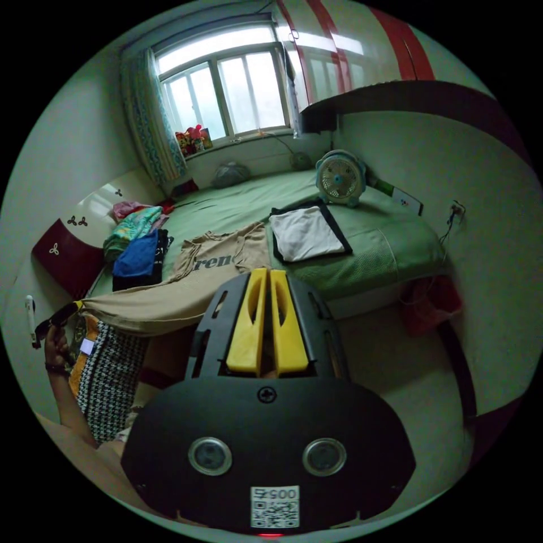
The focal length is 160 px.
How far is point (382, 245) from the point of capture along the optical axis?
619 millimetres

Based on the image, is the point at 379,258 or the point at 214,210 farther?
the point at 214,210

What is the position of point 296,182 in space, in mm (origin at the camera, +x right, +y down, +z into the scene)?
(218, -901, 1369)

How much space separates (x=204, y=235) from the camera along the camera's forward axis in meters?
0.895

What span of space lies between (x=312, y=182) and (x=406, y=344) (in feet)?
4.971

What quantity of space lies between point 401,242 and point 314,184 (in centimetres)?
94.3

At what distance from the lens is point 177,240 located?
970 millimetres

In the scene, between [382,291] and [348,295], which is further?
[382,291]

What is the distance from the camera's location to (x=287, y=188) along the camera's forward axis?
1.276 meters

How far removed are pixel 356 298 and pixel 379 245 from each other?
336 mm

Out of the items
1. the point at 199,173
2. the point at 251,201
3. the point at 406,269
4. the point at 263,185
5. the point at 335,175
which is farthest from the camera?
the point at 199,173

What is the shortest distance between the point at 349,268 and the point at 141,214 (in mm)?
1707

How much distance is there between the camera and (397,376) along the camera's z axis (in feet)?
2.194

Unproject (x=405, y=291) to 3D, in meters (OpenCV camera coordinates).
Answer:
(0.890, 0.099, 0.852)

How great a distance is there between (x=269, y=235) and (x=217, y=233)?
0.351 m

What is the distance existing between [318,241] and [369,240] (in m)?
0.255

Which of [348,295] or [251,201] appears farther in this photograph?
[251,201]

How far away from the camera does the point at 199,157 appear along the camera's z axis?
1.613 m

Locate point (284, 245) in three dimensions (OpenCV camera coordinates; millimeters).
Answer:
(44, -124, 637)

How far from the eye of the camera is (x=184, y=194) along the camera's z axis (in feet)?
6.162

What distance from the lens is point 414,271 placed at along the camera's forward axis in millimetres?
566

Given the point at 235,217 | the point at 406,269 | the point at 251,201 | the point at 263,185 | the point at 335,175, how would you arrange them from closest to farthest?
the point at 406,269
the point at 335,175
the point at 235,217
the point at 251,201
the point at 263,185

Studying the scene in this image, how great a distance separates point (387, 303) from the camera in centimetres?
95.7
